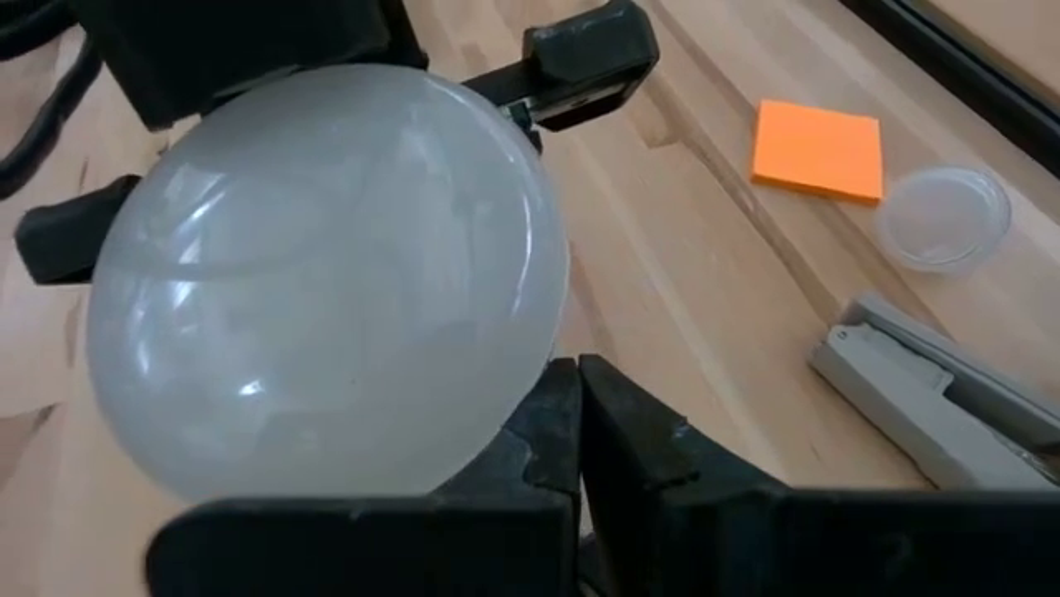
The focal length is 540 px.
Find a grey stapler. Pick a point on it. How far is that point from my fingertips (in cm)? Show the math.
Where the fingertips would meet: pixel (581, 389), depth ≈ 10.9 cm
Grey stapler: pixel (973, 423), depth ≈ 22.3 cm
Forward = object depth − fingertip depth = 22.3 − 10.9 = 11.4 cm
Right of the fingertips ≈ 17.5 cm
Down from the fingertips ≈ 3.4 cm
Straight-line distance = √(forward² + right² + down²) = √(11.4² + 17.5² + 3.4²) = 21.2 cm
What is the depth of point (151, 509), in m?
0.237
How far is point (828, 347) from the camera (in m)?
0.249
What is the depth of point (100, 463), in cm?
24.8
